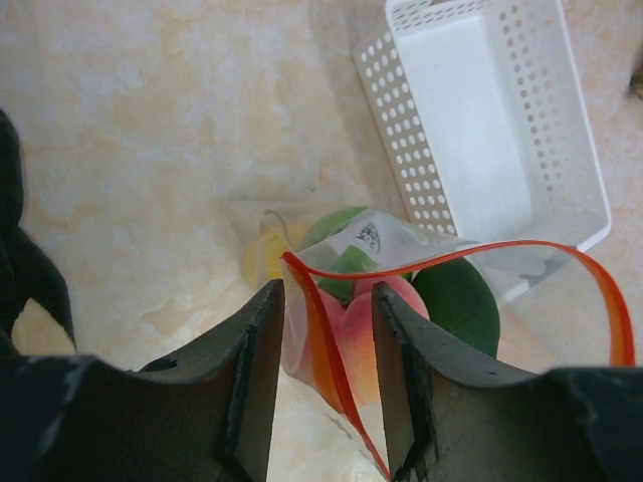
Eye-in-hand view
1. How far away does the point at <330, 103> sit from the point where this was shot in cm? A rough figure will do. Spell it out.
thirty-nine centimetres
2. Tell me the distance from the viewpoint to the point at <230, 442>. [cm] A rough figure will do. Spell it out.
seven centimetres
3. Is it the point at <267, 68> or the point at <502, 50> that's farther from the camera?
the point at <502, 50>
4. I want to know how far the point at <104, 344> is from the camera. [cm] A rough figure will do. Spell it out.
thirty-two centimetres
